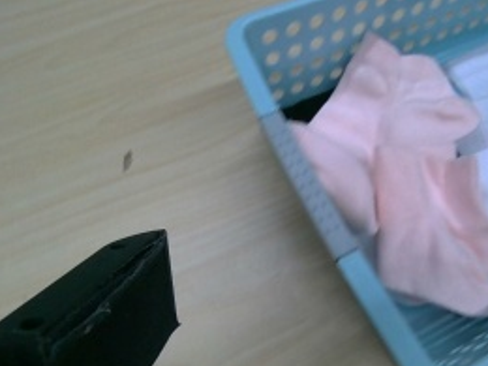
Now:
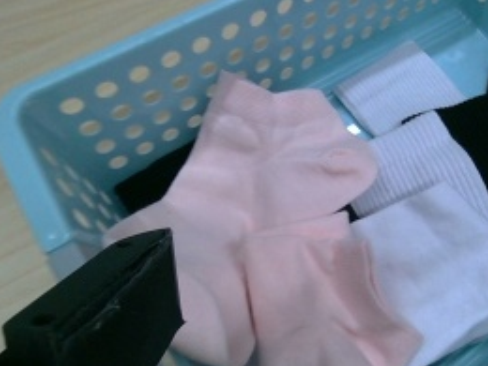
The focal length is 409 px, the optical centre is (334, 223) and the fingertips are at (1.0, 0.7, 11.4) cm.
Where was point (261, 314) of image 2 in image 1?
[384, 204]
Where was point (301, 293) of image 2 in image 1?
[419, 190]
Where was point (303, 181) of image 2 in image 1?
[419, 122]
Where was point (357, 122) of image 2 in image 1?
[459, 91]
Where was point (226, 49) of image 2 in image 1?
[375, 14]
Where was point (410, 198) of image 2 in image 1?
out of view
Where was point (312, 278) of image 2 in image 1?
[427, 183]
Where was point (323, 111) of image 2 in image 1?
[438, 75]
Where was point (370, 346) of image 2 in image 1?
[468, 246]
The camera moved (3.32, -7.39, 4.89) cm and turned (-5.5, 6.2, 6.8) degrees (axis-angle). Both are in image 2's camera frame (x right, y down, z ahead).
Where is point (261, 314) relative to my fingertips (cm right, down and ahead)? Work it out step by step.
Same point in image 1: (384, 204)
Lens distortion: small
Corrected for the turn = (384, 204) rotated by (5.5, -6.2, -6.8) degrees = (335, 161)
Disparity in y = 161 - 314 = -153 px
Pixels from centre = 161 - 223 = -62 px
Depth = (focal length * move down - pixels from centre * move ahead) / disparity = (409 * (-7.39) - (-62) * 4.89) / (-153) = (-3022.51 - (-303.18)) / (-153) = -2719.33 / (-153) = 17.8 cm
Right of the camera = (x - centre x) * depth / focal length = (261 - 334) * 17.8 / 409 = -3.2 cm
Down from the camera = (y - centre y) * depth / focal length = (314 - 223) * 17.8 / 409 = 4.0 cm
Offset = (right, down, depth) - fingertips = (-3.2, 4.0, 17.8) - (1.0, 0.7, 11.4) = (-4.2, 3.3, 6.4) cm
Between the fingers? no
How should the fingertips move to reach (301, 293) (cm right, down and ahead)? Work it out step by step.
Same point in image 1: (419, 190)
Lens distortion: small
Corrected for the turn = (419, 190) rotated by (5.5, -6.2, -6.8) degrees = (368, 144)
Disparity in y = 144 - 293 = -149 px
Pixels from centre = 144 - 223 = -79 px
Depth = (focal length * move down - pixels from centre * move ahead) / disparity = (409 * (-7.39) - (-79) * 4.89) / (-149) = (-3022.51 - (-386.31)) / (-149) = -2636.2 / (-149) = 17.7 cm
Right of the camera = (x - centre x) * depth / focal length = (301 - 334) * 17.7 / 409 = -1.4 cm
Down from the camera = (y - centre y) * depth / focal length = (293 - 223) * 17.7 / 409 = 3.0 cm
Offset = (right, down, depth) - fingertips = (-1.4, 3.0, 17.7) - (1.0, 0.7, 11.4) = (-2.4, 2.3, 6.3) cm
Between the fingers? no
